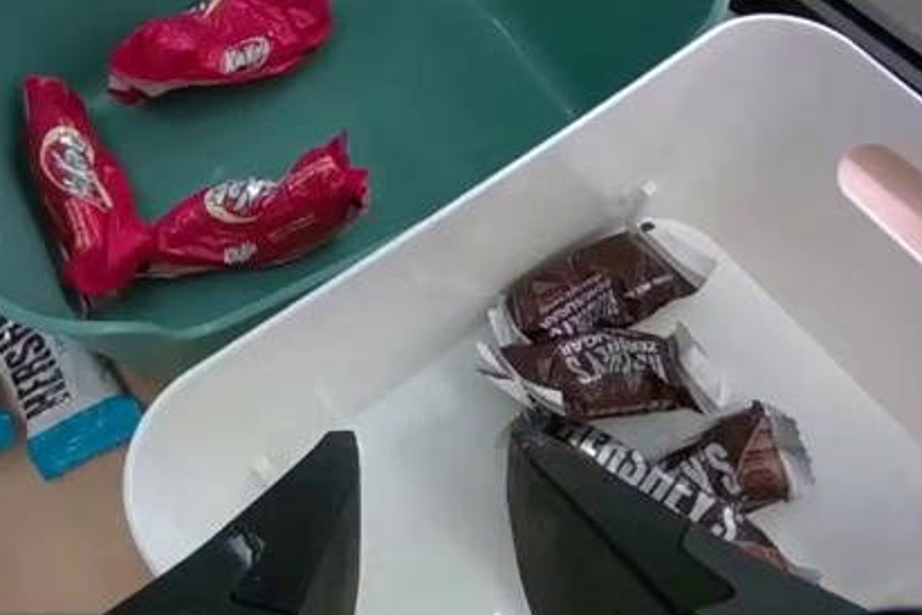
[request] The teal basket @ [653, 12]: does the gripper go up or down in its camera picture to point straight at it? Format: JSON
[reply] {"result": "up"}
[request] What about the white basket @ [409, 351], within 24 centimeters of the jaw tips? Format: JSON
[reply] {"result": true}
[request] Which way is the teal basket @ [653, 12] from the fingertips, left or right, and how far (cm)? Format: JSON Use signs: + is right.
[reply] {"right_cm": 6.6}
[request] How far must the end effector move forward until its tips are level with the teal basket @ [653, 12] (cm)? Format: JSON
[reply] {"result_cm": 13.2}
